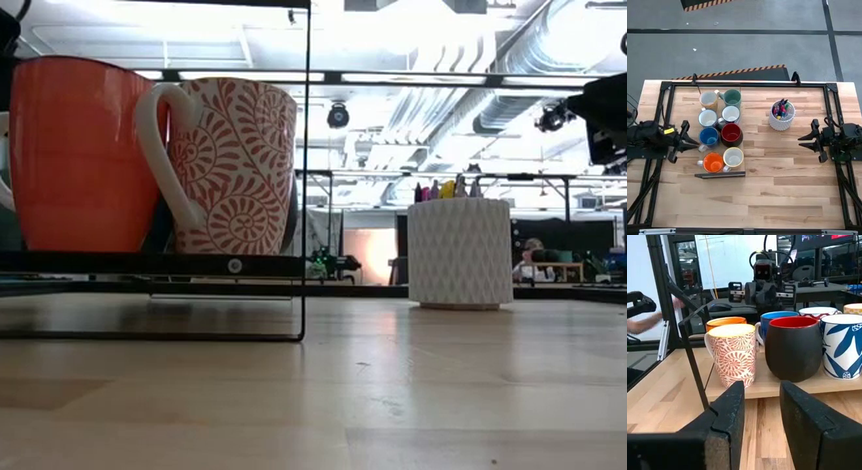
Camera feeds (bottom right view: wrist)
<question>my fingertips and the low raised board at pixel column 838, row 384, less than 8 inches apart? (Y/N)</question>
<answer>N</answer>
